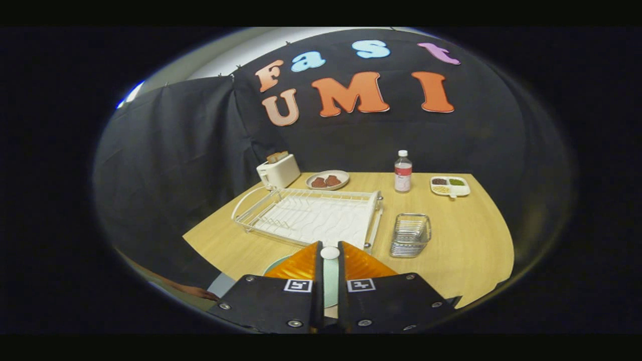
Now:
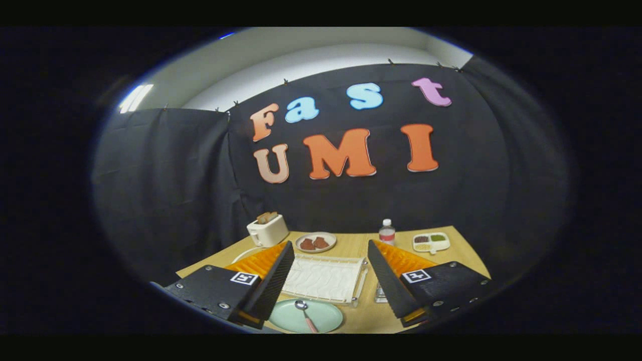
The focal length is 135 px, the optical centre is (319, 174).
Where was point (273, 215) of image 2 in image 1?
[283, 154]
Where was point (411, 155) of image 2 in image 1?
[425, 96]
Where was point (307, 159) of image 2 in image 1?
[317, 99]
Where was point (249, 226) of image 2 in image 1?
[258, 168]
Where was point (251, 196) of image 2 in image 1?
[262, 143]
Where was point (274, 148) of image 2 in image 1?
[282, 94]
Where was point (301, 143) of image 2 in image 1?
[310, 86]
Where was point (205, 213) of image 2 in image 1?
[217, 166]
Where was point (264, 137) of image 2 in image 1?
[271, 87]
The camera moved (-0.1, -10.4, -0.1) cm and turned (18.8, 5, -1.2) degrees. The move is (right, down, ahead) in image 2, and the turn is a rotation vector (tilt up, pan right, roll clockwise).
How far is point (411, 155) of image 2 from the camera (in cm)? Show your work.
In image 1: (425, 96)
Lens distortion: too large to triangulate
Depth ≈ 62.4 cm
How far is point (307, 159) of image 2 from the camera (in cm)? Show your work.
In image 1: (317, 99)
Lens distortion: too large to triangulate
Depth ≈ 86.3 cm
